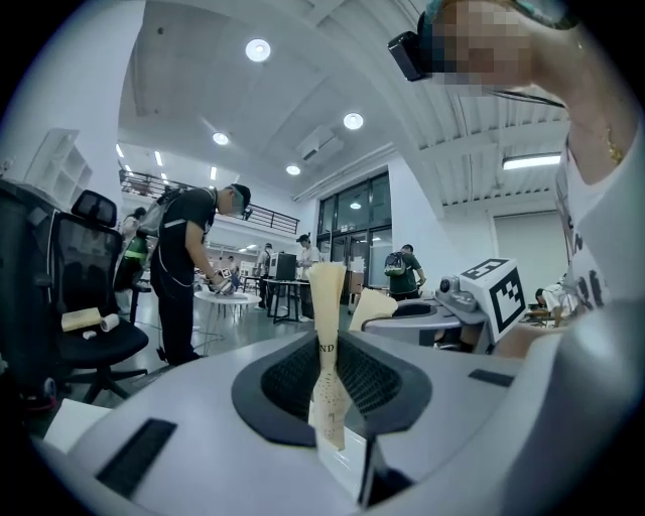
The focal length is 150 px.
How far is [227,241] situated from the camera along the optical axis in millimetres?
5352

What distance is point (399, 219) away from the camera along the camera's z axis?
11.523ft

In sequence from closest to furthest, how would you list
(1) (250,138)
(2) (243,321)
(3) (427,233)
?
(2) (243,321) → (3) (427,233) → (1) (250,138)

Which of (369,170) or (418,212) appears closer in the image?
(418,212)

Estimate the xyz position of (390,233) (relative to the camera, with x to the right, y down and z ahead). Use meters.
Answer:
(1.905, -0.639, 3.995)

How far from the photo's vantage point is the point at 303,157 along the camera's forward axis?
421.1cm

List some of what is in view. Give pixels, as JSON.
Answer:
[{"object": "tan paper packet", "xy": [328, 292]}]

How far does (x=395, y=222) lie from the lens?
140.70 inches

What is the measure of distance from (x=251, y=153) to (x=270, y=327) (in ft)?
19.73

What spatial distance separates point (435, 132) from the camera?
4.007 feet

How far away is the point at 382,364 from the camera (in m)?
0.07

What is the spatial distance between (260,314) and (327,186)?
16.255ft

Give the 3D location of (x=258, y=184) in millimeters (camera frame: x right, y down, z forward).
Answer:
(-2677, -3009, 5785)

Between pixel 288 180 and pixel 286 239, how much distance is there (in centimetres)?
259.8

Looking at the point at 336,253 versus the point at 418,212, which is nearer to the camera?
the point at 418,212

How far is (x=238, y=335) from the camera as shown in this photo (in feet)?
5.60

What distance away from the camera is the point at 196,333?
1.46 metres

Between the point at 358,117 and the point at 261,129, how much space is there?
3.10m
